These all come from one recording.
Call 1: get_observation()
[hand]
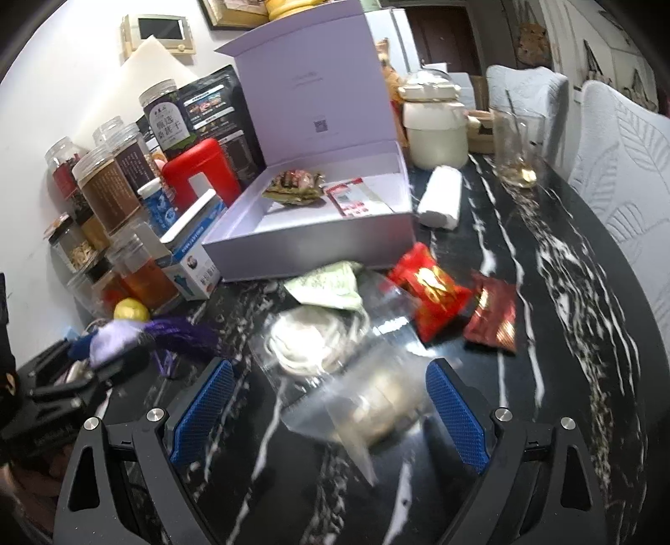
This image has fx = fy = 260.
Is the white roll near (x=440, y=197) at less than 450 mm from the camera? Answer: yes
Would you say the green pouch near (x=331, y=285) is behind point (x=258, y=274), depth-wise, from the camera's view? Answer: no
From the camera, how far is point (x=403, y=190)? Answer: 323 mm
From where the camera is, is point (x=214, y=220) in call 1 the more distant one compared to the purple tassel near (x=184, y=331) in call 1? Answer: yes
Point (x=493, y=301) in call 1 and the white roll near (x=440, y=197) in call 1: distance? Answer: 148 mm
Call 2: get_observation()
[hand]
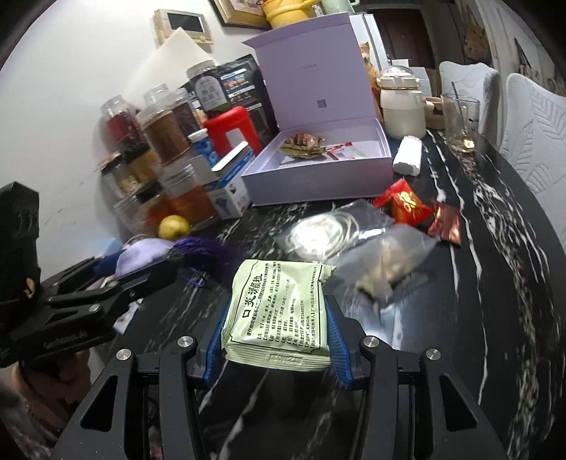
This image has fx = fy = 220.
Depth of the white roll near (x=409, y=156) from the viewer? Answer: 286 mm
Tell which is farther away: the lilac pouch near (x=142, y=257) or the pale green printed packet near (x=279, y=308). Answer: the lilac pouch
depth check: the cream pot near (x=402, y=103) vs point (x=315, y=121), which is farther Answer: point (x=315, y=121)
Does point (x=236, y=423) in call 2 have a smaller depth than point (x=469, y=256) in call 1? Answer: yes
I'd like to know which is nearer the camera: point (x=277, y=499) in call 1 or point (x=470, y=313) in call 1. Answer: point (x=277, y=499) in call 1
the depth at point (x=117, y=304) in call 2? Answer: 94 mm
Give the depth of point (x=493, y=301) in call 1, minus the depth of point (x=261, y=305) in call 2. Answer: 60 mm
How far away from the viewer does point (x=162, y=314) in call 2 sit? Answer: 243 mm
